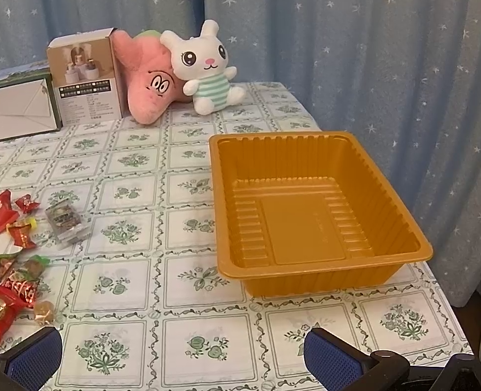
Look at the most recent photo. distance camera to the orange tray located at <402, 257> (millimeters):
327
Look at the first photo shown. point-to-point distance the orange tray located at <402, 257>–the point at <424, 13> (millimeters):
777
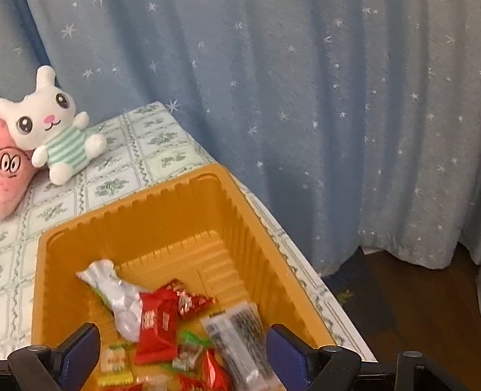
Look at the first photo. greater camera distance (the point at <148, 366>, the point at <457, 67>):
point at <457, 67>
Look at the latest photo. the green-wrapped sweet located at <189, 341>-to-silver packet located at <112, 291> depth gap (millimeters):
45
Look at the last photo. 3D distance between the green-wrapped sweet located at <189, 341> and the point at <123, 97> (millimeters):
599
